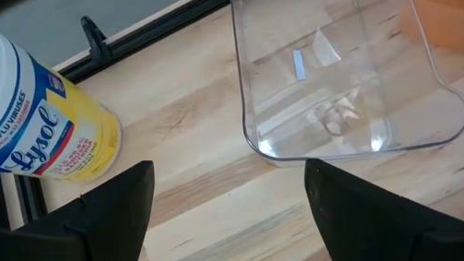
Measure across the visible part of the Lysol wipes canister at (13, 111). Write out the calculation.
Actual span ≈ 10.5 cm
Endpoints: (5, 171), (22, 49)
Span in the image = √((22 - 5)² + (171 - 49)²) = 123 px
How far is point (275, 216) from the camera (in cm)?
32.5
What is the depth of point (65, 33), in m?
0.43
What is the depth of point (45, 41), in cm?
43.7
